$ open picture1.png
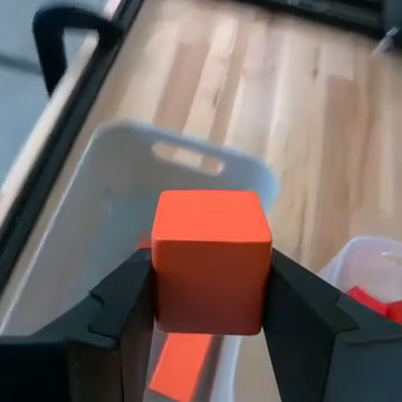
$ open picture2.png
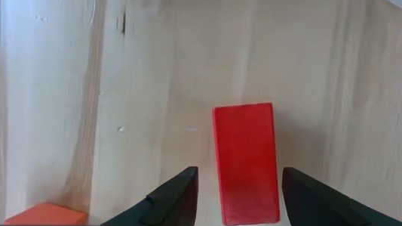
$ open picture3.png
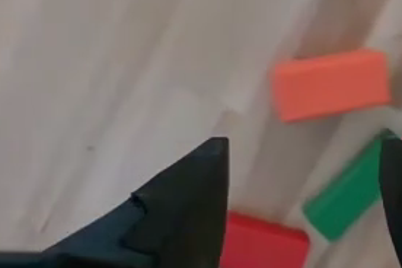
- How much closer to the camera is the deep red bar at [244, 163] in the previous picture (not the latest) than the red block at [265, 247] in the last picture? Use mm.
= 171
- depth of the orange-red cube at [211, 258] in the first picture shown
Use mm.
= 86
